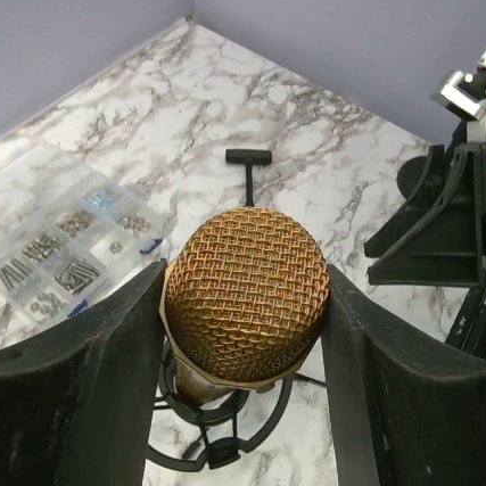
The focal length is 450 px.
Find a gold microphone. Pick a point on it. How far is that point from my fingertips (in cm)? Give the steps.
Where the fingertips would meet: at (244, 274), depth: about 14.9 cm
Gold microphone: at (246, 283), depth: about 11.8 cm
Ahead = object depth - fingertip depth = 11.8 - 14.9 = -3.1 cm
Right of the fingertips: about 0.2 cm
Down from the fingertips: about -0.1 cm
Distance = sqrt(ahead^2 + right^2 + down^2) = sqrt((-3.1)^2 + 0.2^2 + (-0.1)^2) = 3.1 cm
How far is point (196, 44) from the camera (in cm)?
87.5
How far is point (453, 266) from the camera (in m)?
0.33
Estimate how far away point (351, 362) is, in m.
0.09
